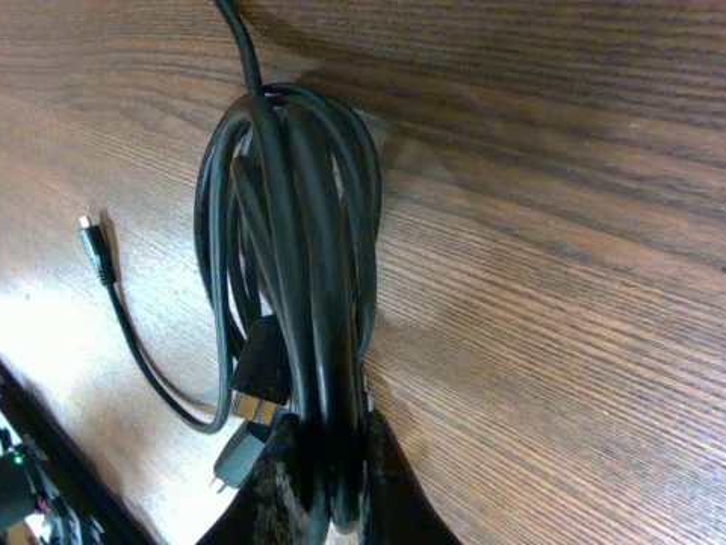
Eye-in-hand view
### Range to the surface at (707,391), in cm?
About 12.5 centimetres from the camera.

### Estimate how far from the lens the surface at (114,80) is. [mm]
Looks like 252 millimetres.

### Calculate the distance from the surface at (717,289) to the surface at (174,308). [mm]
Straight line: 238 millimetres.

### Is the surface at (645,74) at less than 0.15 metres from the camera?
Yes.

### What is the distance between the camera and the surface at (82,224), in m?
Roughly 0.308 metres.

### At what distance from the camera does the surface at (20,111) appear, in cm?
33.8 centimetres or so.

